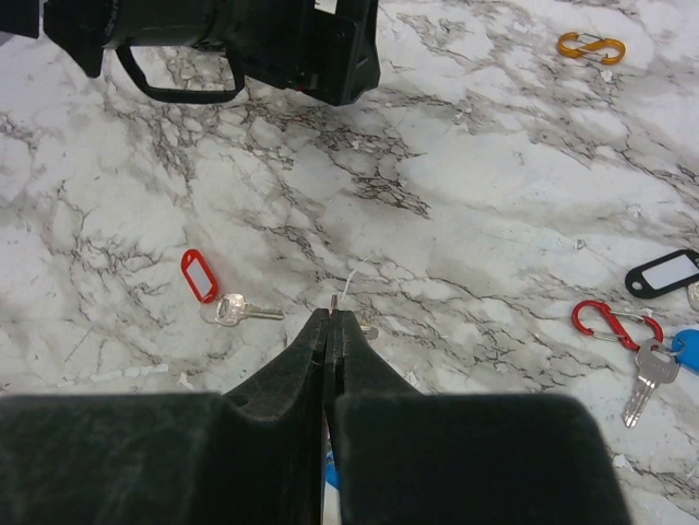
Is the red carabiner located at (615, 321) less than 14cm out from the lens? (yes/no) No.
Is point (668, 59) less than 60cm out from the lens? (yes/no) Yes.
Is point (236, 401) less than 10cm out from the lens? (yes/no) Yes.
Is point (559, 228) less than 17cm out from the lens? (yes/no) No.
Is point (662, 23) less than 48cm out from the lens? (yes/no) Yes.
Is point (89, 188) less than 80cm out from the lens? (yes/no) Yes.
